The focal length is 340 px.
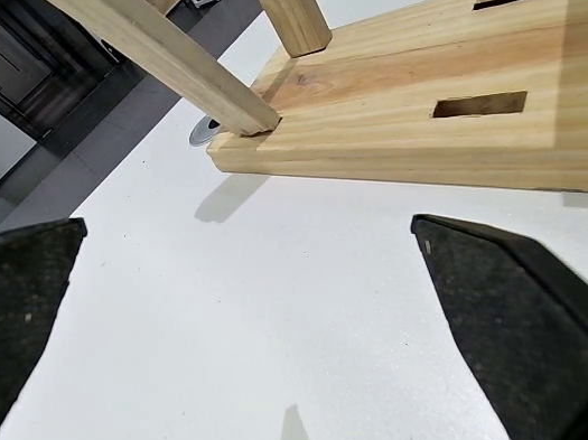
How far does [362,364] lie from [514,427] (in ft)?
0.292

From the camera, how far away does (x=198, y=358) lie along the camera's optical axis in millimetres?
198

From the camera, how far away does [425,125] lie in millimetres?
175

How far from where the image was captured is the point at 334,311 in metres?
0.171

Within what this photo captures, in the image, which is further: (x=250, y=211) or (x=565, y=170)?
(x=250, y=211)

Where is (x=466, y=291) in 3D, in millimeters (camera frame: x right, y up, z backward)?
(37, -15, -76)

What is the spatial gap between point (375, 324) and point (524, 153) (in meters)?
0.094

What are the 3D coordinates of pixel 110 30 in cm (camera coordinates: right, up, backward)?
(-9.6, 9.9, -17.2)

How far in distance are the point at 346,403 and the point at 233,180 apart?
0.214m

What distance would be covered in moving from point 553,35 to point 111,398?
0.322 metres

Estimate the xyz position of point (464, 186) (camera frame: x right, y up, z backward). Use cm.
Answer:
(8.5, 1.7, -17.6)

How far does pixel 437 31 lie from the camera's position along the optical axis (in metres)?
0.215

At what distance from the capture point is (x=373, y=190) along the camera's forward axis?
0.207 meters

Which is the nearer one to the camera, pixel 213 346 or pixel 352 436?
pixel 352 436

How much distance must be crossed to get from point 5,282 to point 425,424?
136mm

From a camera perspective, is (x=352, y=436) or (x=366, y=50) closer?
(x=352, y=436)

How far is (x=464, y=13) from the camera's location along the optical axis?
0.694ft

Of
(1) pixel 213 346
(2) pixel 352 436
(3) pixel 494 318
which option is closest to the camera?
(3) pixel 494 318

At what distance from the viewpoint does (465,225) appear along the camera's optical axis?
3.08 inches

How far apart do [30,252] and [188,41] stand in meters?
0.165

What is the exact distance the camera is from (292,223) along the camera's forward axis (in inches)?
8.96

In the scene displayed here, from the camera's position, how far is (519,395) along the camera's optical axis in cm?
6.3

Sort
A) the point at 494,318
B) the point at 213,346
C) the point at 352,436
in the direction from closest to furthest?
the point at 494,318, the point at 352,436, the point at 213,346
